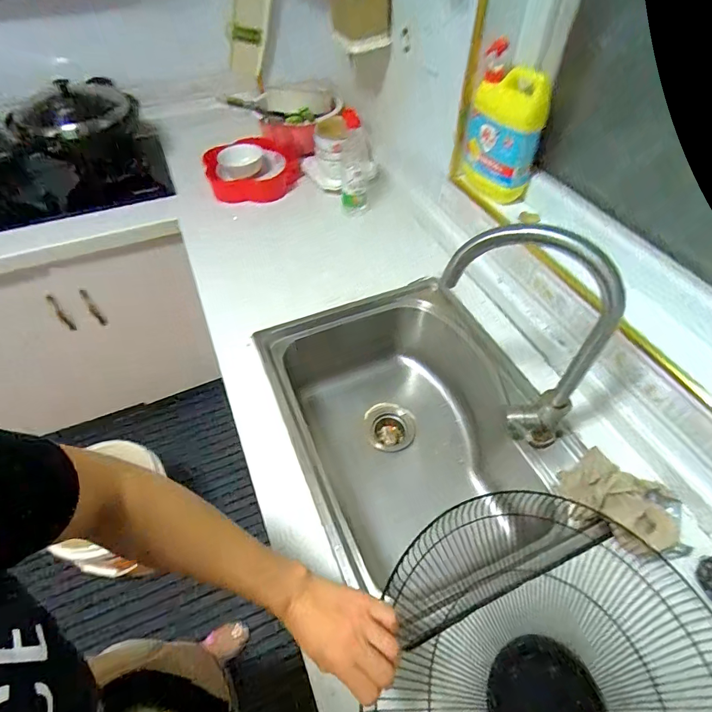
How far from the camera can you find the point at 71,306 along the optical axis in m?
1.13

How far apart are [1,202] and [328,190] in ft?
3.07

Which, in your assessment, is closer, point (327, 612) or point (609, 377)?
point (327, 612)

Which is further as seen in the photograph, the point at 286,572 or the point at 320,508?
the point at 320,508

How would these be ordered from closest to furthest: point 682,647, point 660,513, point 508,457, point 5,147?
point 682,647 < point 660,513 < point 508,457 < point 5,147

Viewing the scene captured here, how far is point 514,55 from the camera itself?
2.402ft

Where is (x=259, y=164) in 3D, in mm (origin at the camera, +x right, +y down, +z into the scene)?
(-267, -529, 1148)

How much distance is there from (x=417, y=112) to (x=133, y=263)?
0.88m

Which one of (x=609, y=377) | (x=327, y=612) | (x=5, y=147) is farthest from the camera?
(x=5, y=147)

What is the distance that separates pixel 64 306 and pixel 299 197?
699 mm

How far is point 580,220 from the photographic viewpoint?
842 mm

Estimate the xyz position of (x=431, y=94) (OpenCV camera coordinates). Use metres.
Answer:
(0.203, -0.699, 1.112)

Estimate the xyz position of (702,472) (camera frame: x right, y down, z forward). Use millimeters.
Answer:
(484, 163, 581)

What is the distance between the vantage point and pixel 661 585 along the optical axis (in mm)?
517

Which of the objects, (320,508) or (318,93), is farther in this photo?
(318,93)

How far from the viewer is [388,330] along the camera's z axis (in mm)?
911

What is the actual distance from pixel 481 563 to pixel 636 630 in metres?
0.19

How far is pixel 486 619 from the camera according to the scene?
525 millimetres

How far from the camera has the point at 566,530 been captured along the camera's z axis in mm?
579

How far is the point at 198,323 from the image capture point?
1317mm

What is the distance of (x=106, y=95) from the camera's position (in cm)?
112.5

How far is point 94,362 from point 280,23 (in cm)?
114.1

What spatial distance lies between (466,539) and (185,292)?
1032mm
